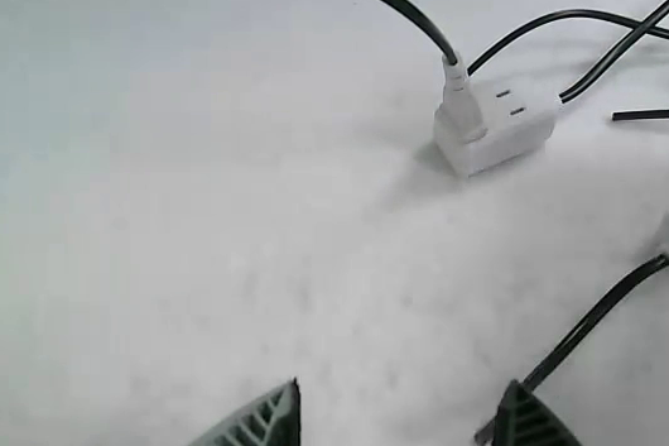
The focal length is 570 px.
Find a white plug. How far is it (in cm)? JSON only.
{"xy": [487, 124], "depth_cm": 24.6}
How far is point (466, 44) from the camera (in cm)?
30.5
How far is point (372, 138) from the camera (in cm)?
28.1
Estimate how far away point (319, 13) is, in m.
0.333
